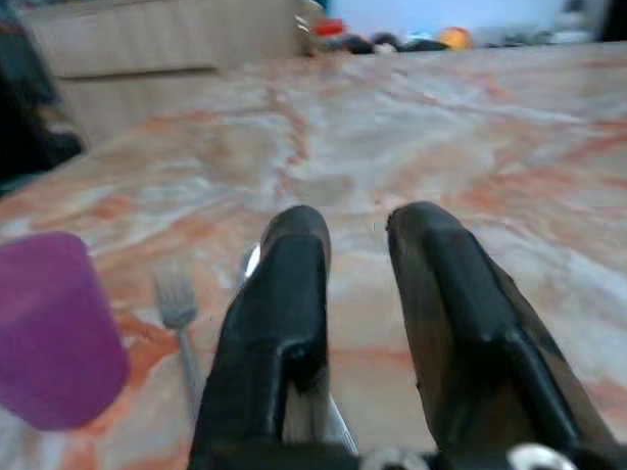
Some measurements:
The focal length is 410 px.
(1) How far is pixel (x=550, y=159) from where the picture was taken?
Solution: 38.1 centimeters
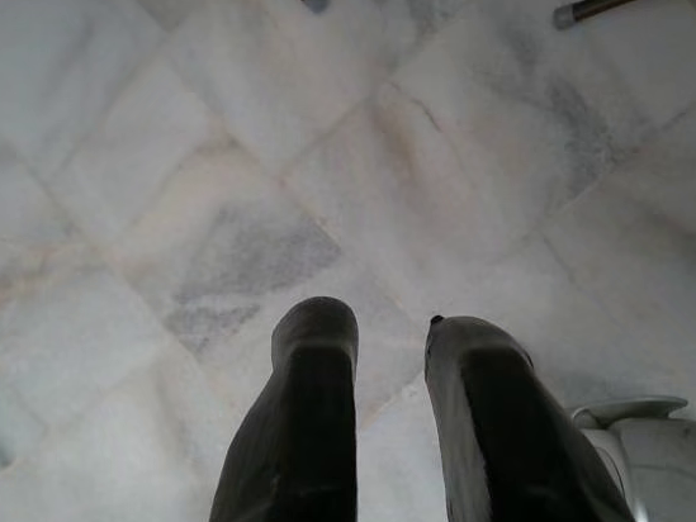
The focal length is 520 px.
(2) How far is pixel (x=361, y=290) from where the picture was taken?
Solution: 65.6 centimeters
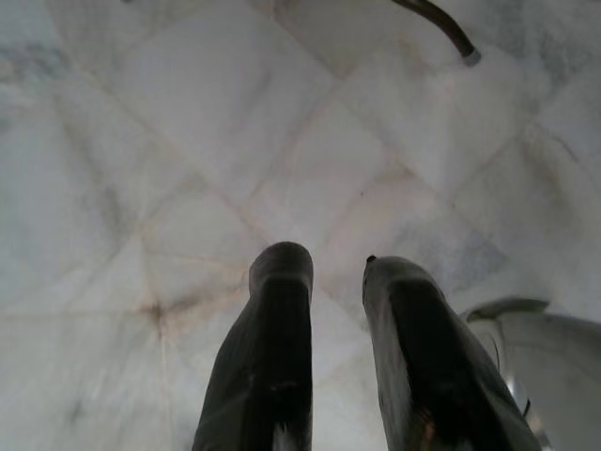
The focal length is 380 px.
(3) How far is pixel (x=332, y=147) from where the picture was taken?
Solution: 64.1 centimeters
